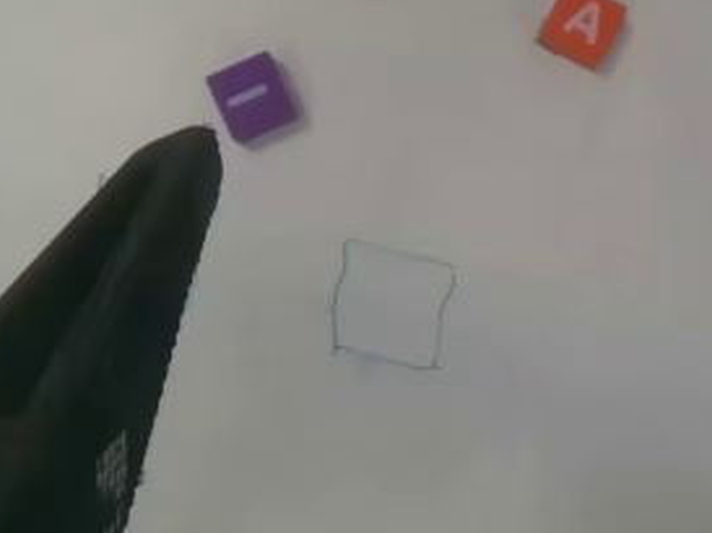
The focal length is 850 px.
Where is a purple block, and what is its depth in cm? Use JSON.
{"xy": [248, 87], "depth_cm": 36.0}
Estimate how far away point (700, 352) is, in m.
0.38
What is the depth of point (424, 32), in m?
0.38
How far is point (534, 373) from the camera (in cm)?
37.5
